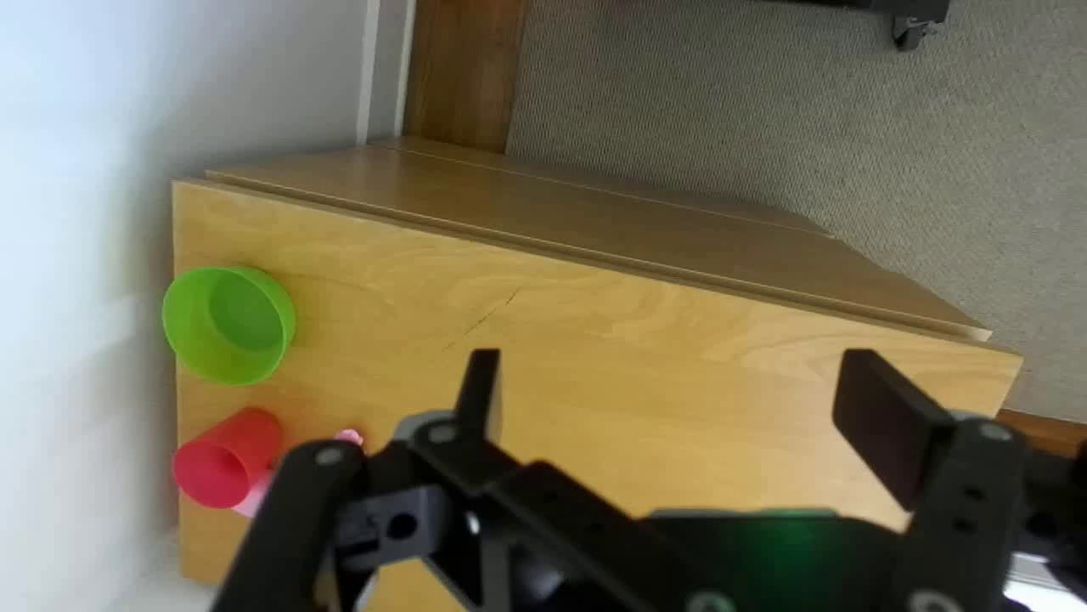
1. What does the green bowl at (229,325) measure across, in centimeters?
12.6 centimeters.
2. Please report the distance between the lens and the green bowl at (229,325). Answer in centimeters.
63.9 centimeters.
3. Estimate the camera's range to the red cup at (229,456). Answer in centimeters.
63.3 centimeters.
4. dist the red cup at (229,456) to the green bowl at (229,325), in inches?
5.3 inches.
